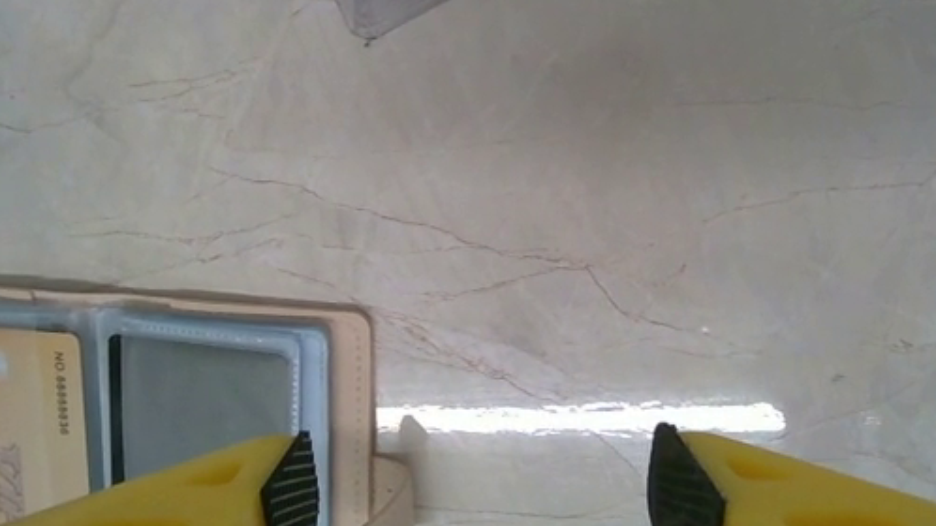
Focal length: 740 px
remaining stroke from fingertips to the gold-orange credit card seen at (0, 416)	95 mm
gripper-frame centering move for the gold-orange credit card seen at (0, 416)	left by 139 mm, down by 80 mm
